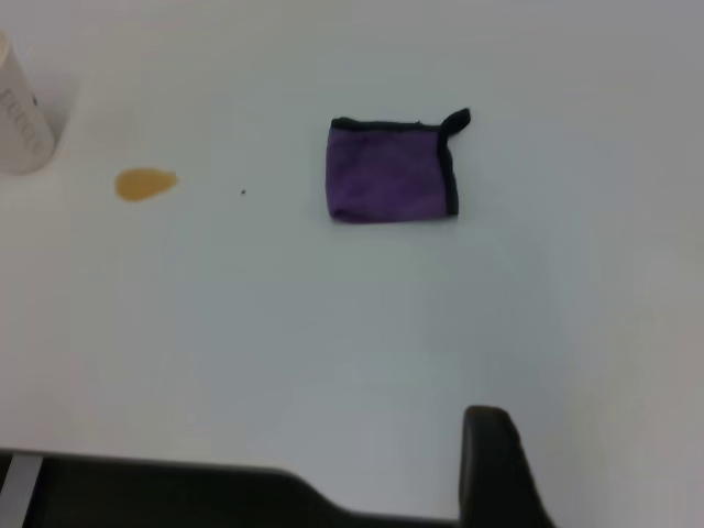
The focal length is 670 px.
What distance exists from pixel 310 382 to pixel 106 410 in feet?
0.504

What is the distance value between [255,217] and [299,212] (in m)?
0.039

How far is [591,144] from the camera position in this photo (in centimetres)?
60.0

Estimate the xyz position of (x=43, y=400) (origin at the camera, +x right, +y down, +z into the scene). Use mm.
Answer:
(-228, 99, 510)

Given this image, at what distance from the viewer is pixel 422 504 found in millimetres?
452

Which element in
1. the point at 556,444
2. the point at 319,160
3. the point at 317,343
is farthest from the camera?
the point at 319,160

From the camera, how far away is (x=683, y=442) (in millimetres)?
460

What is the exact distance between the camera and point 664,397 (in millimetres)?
477

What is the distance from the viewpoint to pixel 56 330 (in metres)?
0.540

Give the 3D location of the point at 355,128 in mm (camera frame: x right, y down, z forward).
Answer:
(9, -130, 611)

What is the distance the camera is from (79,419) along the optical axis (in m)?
0.500

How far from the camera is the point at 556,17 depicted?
691 millimetres

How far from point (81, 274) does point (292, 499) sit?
0.863 ft

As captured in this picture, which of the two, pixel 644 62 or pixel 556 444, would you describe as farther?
pixel 644 62

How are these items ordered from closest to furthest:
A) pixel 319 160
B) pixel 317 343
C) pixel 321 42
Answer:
pixel 317 343
pixel 319 160
pixel 321 42

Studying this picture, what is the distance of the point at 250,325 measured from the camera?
1.740ft

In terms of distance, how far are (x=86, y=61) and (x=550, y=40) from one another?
0.475 meters

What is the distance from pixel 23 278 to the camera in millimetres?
567

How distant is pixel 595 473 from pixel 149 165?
0.454m

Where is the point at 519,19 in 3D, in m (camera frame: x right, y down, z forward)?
(0.178, -0.258, 0.693)

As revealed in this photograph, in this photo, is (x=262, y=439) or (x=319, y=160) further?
(x=319, y=160)

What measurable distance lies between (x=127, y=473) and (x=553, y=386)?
311 millimetres
